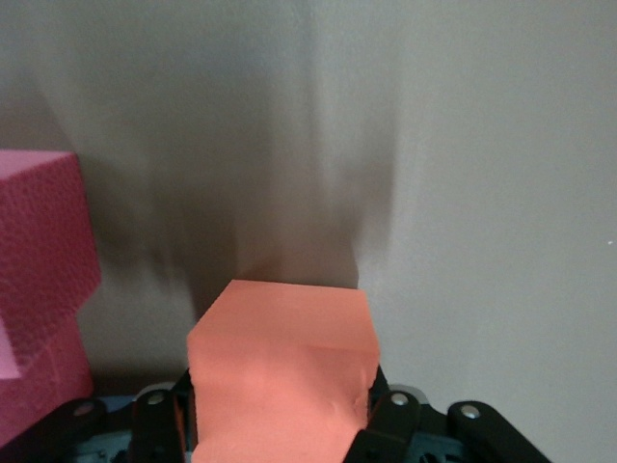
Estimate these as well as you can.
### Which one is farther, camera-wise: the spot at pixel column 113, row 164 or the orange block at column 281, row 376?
The spot at pixel column 113, row 164

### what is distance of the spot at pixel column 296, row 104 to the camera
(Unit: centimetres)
14.6 centimetres

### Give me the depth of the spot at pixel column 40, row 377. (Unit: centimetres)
14.7 centimetres

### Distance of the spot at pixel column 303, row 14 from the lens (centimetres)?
13.4 centimetres

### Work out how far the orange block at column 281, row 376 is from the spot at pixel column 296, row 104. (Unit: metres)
0.100 metres

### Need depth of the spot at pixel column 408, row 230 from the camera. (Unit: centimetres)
17.1 centimetres

